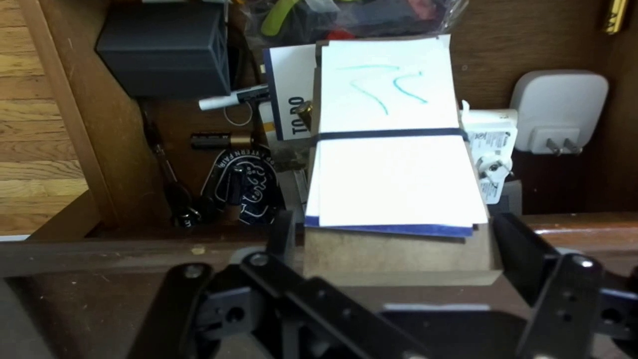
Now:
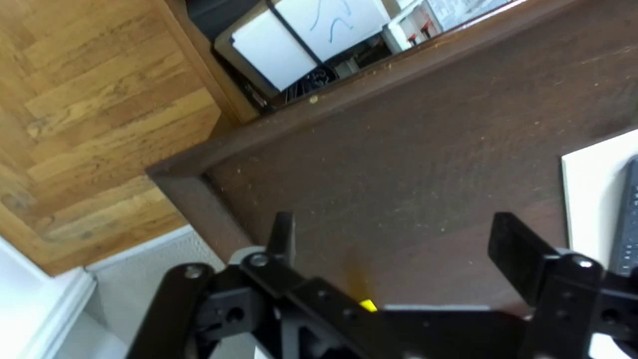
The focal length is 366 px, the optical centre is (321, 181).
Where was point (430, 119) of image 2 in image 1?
hidden
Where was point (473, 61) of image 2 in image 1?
hidden
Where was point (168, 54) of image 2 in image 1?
hidden
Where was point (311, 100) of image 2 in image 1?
[193, 250]
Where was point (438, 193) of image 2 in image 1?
out of view
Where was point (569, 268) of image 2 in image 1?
on the gripper
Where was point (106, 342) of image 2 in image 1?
out of view
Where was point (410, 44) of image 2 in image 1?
hidden
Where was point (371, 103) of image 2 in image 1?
hidden
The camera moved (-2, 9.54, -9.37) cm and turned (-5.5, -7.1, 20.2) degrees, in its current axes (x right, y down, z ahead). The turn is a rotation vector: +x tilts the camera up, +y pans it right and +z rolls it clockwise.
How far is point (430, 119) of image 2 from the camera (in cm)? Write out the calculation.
Match in image 1: hidden, so can't triangulate
Estimated depth ≈ 32.8 cm
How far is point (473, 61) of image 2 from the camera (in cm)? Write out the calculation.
Match in image 1: hidden, so can't triangulate
Estimated depth ≈ 30.1 cm
